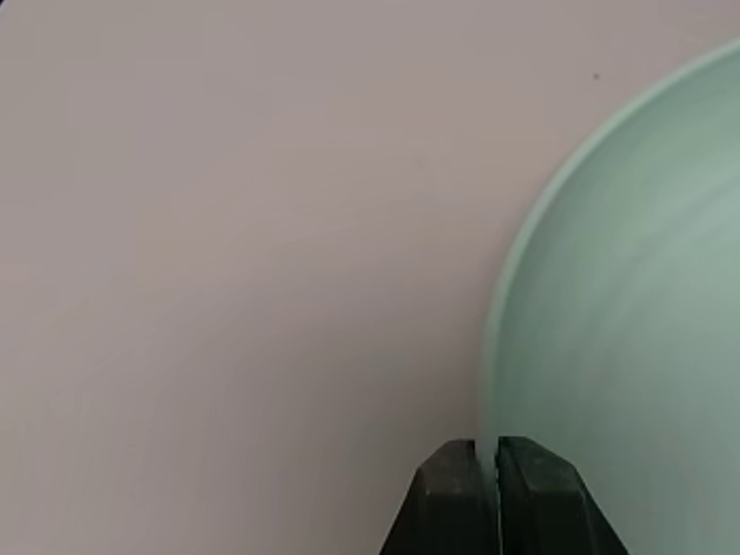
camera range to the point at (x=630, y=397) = 0.169 meters
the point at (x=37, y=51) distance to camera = 0.183 meters
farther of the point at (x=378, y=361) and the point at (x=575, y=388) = The point at (x=575, y=388)
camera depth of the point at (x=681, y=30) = 0.164 meters
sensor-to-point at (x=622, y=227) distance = 0.180 meters
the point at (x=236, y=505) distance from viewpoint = 0.136 meters
